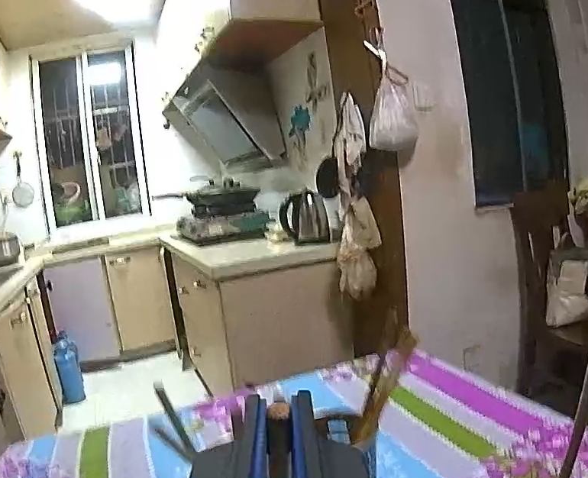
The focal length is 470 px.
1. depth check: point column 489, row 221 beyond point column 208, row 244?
no
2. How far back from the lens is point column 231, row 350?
about 1.63 meters
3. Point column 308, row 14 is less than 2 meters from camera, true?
yes
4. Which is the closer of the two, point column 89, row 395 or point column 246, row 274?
point column 246, row 274
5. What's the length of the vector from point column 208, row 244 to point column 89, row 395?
about 1.19 meters
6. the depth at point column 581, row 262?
about 1.62 meters
